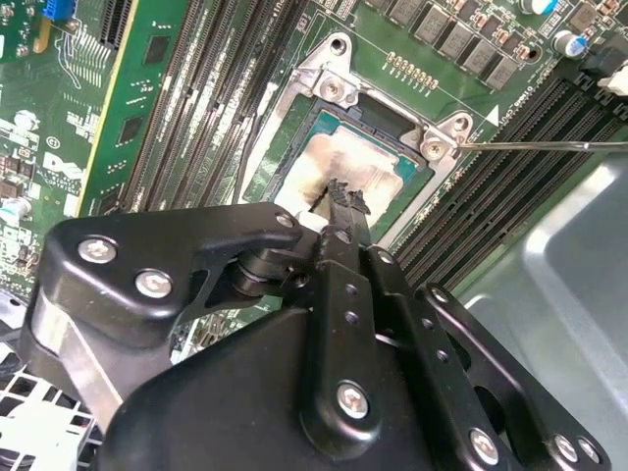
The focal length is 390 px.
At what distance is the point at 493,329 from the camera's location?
0.178 m

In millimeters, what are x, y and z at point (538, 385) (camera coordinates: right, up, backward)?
(57, -38, -97)

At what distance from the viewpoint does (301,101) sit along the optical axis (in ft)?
0.478

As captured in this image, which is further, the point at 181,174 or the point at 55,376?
the point at 181,174

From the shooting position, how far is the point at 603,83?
131 mm

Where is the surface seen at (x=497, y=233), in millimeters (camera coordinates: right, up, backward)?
(86, 0, -179)

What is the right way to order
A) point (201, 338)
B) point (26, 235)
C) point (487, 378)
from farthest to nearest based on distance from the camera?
point (201, 338) → point (26, 235) → point (487, 378)

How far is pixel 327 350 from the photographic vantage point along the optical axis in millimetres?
69

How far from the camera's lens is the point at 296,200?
6.47 inches

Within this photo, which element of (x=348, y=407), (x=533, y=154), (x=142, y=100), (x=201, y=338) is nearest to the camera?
(x=348, y=407)

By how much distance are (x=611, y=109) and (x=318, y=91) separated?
10.7cm

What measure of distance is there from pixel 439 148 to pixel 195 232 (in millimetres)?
103

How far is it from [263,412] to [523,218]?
0.158 m

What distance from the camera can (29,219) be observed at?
179mm

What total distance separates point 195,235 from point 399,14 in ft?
0.329

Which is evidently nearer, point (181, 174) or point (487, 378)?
point (487, 378)

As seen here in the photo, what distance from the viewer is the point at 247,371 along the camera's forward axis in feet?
0.214

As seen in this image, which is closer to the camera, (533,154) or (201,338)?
(533,154)

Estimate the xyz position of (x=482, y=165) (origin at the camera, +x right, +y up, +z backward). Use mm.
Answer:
(69, 28, -158)

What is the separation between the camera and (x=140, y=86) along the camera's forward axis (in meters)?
0.126

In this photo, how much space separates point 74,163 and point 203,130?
60 mm

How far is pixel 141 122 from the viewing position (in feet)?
0.458

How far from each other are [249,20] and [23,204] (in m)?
0.130
